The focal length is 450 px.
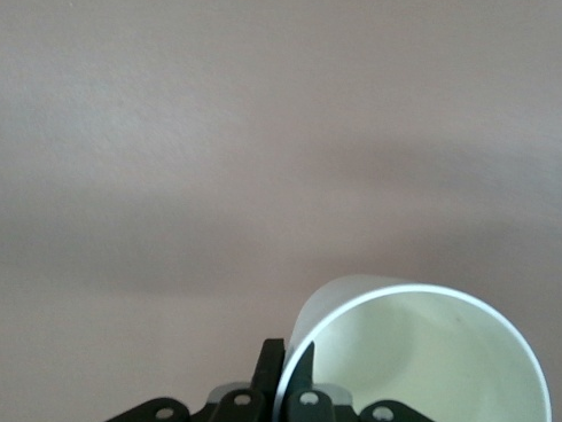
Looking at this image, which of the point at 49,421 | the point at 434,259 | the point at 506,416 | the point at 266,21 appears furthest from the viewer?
the point at 49,421

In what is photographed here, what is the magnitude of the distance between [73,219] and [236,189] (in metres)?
0.123

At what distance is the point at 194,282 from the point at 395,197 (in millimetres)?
165

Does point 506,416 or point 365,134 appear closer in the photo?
point 506,416

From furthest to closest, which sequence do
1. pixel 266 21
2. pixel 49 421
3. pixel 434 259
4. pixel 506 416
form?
pixel 49 421 > pixel 434 259 > pixel 266 21 > pixel 506 416

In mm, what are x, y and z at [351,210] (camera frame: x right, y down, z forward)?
(53, 0, 332)

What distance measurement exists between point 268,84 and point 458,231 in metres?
0.180

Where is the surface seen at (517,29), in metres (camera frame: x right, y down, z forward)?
(0.172, -0.132, 0.309)

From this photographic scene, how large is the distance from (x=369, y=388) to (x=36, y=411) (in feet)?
0.973

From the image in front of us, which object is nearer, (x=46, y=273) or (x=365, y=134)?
(x=365, y=134)

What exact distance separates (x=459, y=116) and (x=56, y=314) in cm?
34.0

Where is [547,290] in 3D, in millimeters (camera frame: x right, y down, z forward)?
(212, 63, 336)

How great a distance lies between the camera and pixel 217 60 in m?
0.320

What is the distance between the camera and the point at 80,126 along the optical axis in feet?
1.084

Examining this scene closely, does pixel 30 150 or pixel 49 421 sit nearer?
pixel 30 150

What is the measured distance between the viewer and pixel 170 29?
1.043ft

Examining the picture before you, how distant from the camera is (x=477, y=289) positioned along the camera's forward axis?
0.338m

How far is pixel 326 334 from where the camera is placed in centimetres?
20.7

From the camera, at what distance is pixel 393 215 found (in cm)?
33.2

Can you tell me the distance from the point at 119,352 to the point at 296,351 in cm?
26.7

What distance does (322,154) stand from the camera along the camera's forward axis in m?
0.327

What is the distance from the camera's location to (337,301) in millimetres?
146

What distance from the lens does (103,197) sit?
1.107 ft
